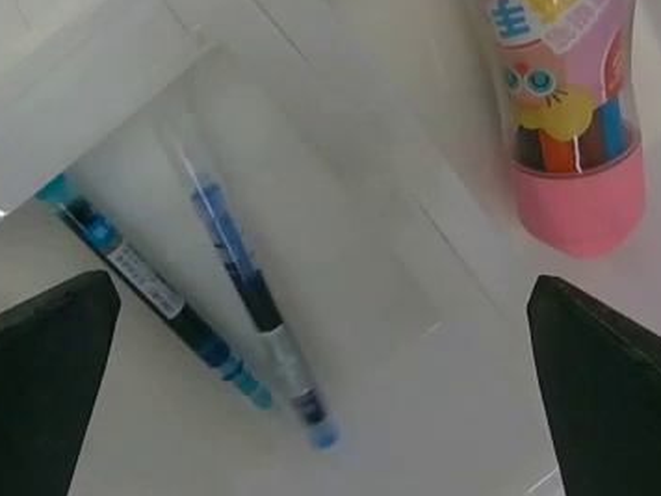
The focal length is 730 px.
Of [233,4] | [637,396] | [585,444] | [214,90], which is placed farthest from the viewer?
[214,90]

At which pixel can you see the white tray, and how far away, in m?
(368,110), 0.152 m

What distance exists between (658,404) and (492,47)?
0.464 ft

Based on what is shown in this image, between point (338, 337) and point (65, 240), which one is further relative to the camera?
point (338, 337)

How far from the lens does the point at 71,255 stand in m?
0.22

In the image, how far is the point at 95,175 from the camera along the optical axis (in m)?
0.21

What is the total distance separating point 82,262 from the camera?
0.22 m

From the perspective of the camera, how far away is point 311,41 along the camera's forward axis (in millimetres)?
151

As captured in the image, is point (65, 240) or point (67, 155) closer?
point (67, 155)

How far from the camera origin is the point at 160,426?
255mm

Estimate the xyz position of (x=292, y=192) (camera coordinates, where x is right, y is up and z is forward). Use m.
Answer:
(-0.012, 0.018, 0.233)

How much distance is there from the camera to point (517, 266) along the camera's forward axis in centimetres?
17.8

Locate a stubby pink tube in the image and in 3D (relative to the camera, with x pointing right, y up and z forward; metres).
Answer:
[556, 19], at (0.060, 0.061, 0.190)

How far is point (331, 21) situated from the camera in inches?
5.90

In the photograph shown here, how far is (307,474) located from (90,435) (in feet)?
0.25

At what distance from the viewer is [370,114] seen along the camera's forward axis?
152 millimetres

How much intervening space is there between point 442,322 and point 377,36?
0.11 metres

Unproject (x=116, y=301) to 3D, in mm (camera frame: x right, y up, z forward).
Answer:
(-47, -12, 161)

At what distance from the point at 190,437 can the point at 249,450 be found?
2.4 cm
